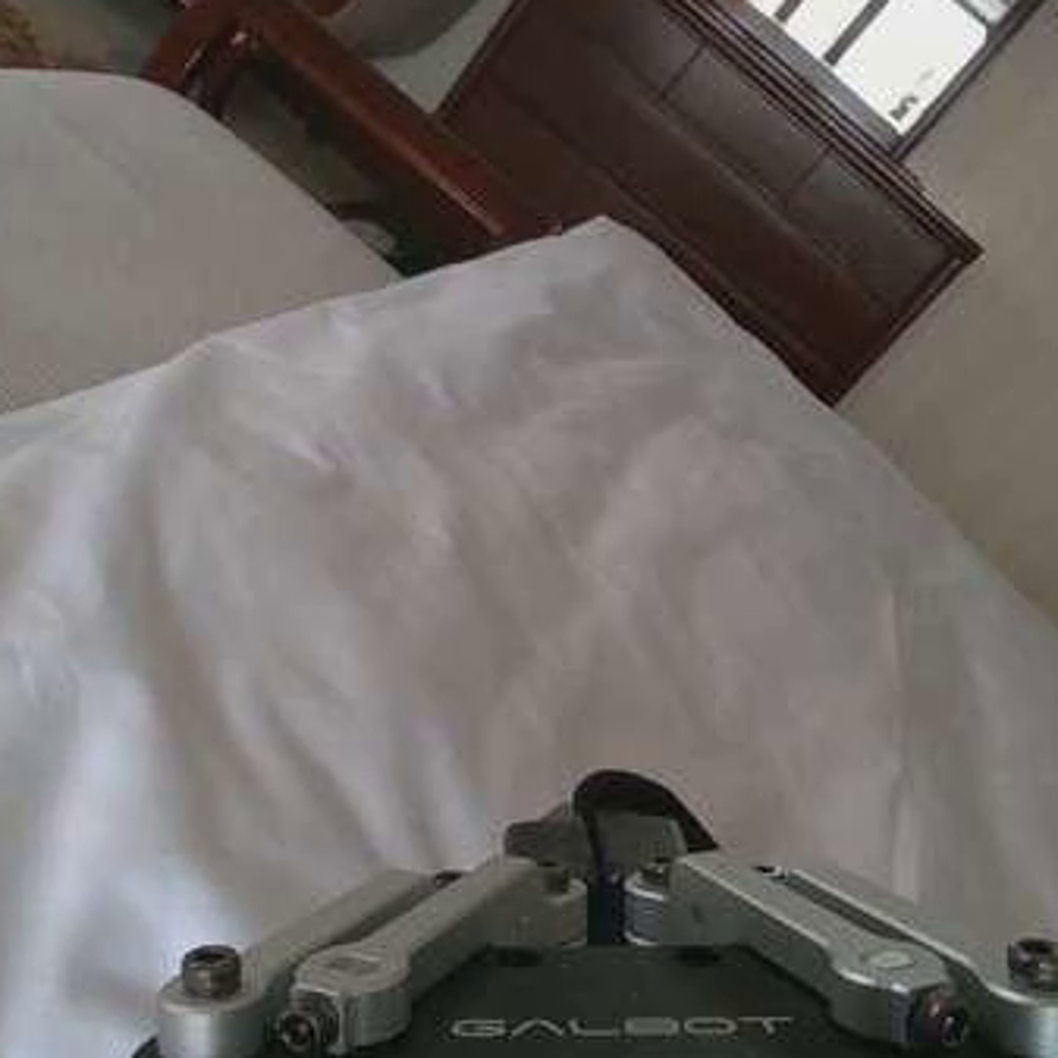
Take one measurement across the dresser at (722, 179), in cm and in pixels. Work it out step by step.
Actual span ≈ 113.3 cm
Edge pixels: (512, 13), (906, 325)
Span in pixels = √((906 − 512)² + (325 − 13)²) = 503 px
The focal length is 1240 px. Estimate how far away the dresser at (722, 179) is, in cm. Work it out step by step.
Depth = focal length × actual span / span in pixels = 1240 × 113.3 / 503 = 279.3 cm
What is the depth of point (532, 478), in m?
0.702
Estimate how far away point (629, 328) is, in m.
1.109
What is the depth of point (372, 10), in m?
2.694
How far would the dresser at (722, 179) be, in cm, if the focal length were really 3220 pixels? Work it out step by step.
Depth = focal length × actual span / span in pixels = 3220 × 113.3 / 503 = 725.3 cm
